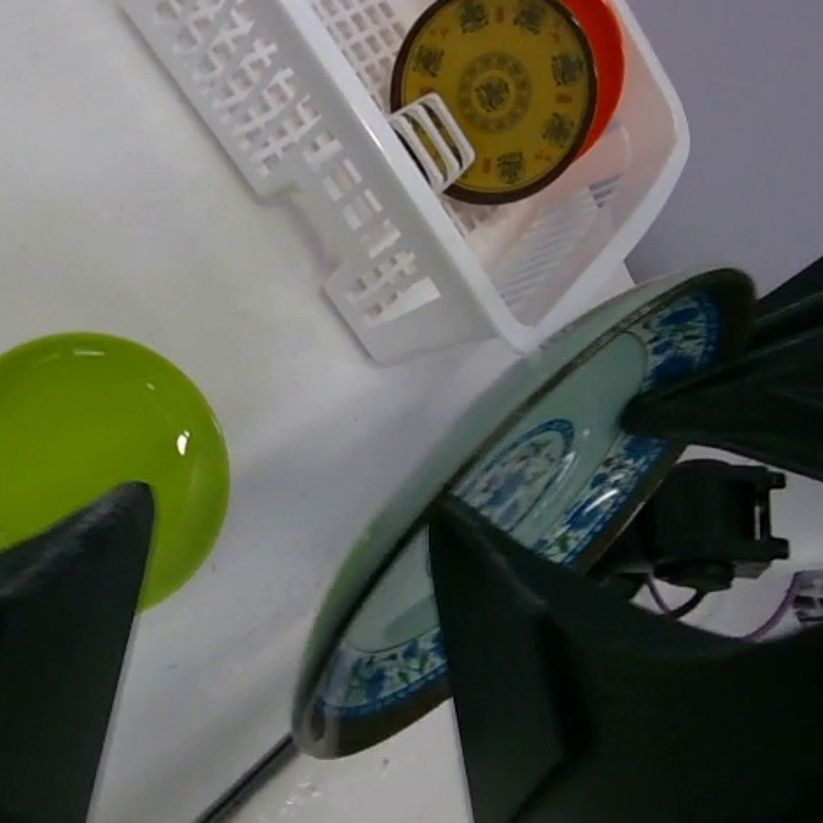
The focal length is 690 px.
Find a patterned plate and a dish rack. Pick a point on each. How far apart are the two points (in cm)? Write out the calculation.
Patterned plate: pixel (552, 468), depth ≈ 19.6 cm
Dish rack: pixel (291, 56), depth ≈ 33.7 cm
Gap in the image plane ≈ 21.0 cm
Depth gap = 33.7 - 19.6 = 14.1 cm
Straight-line distance = √(gap in the image plane² + depth gap²) = √(21.0² + 14.1²) = 25.3 cm
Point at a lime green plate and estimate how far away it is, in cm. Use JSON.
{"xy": [70, 415], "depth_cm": 36.6}
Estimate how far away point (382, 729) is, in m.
0.187
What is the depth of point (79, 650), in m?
0.101
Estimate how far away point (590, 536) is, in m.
0.228
